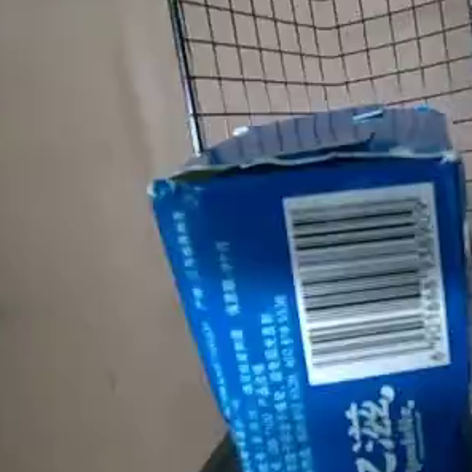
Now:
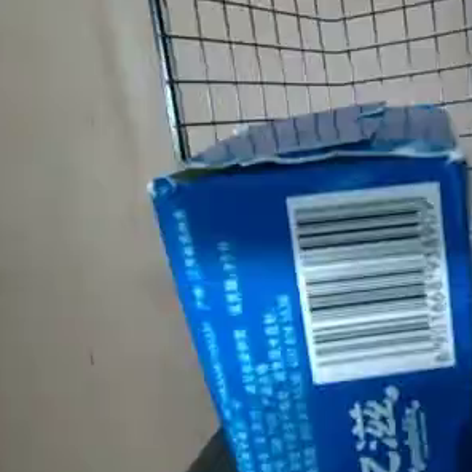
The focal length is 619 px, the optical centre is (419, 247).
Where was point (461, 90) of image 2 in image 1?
[458, 114]
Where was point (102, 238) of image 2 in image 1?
[120, 265]
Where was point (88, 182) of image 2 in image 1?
[106, 212]
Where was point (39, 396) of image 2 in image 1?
[59, 421]
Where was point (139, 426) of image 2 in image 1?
[157, 448]
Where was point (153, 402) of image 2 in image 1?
[171, 424]
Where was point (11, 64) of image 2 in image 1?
[33, 103]
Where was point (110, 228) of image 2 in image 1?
[128, 256]
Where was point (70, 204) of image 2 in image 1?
[89, 234]
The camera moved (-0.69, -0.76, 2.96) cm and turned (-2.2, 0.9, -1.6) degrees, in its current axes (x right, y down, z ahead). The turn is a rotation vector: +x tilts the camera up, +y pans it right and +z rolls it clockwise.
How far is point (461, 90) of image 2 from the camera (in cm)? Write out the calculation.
In image 1: (458, 114)
Lens distortion: small
Without the rotation = (458, 114) rotated by (2.2, -0.9, 1.6) degrees = (453, 90)
Parallax in x = 453 - 461 = -8 px, too small to triangulate
Depth by eye ~ 59.5 cm
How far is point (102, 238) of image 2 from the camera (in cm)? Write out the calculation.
In image 1: (120, 265)
Lens distortion: small
Without the rotation = (120, 265) rotated by (2.2, -0.9, 1.6) degrees = (108, 233)
Parallax in x = 108 - 102 = 6 px, too small to triangulate
Depth by eye ~ 87.2 cm
